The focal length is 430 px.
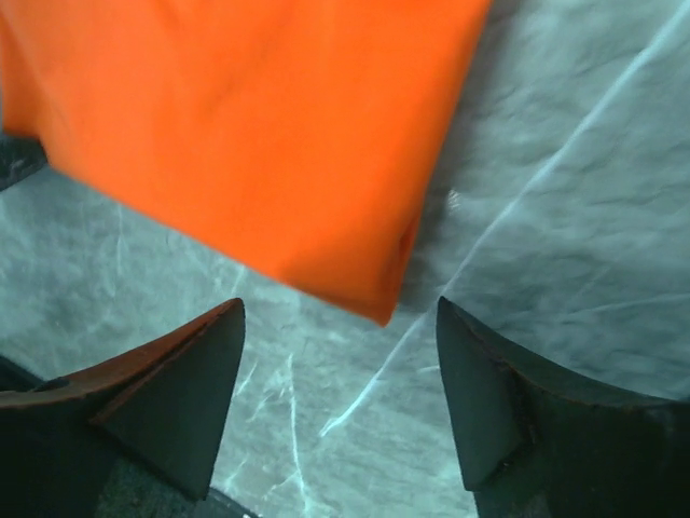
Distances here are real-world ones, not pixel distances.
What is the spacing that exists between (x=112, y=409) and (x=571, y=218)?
0.125m

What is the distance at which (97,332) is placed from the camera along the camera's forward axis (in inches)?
11.16

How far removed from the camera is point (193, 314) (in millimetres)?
227

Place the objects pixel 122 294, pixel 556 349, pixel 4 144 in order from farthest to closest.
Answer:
1. pixel 122 294
2. pixel 4 144
3. pixel 556 349

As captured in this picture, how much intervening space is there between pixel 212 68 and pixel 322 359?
0.420ft

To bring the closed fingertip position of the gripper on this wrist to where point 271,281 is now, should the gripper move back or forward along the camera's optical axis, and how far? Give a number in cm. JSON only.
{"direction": "forward", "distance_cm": 4.2}

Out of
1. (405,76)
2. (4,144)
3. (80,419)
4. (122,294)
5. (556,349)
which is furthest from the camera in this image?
(122,294)

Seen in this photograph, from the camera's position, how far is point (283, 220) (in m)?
0.153

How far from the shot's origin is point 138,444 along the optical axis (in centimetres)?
7.6

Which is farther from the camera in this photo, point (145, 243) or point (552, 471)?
point (145, 243)

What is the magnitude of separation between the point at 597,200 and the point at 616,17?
47 mm

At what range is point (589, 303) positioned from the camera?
13.3cm

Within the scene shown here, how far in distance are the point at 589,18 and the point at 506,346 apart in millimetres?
85

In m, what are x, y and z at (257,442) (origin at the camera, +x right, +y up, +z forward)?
(-0.056, -0.109, 0.246)

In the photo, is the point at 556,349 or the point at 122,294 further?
the point at 122,294

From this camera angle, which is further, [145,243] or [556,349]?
[145,243]

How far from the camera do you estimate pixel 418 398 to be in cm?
17.9

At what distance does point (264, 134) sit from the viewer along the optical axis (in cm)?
14.5

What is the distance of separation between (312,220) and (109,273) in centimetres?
16.8

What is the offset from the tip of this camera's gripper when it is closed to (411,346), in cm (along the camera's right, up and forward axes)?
(2.8, -1.8, 2.1)

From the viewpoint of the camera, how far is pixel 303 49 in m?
0.128

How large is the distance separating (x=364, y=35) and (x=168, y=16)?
75mm

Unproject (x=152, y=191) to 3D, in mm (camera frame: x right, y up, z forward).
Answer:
(-85, 28, 179)

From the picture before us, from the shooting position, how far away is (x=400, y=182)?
0.426 ft

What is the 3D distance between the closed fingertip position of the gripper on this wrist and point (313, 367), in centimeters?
6.3

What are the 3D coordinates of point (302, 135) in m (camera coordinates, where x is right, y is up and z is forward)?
(-0.017, 0.040, 0.138)

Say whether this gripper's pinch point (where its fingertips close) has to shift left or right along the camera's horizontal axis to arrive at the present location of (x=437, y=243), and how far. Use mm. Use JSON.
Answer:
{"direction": "right", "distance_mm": 35}
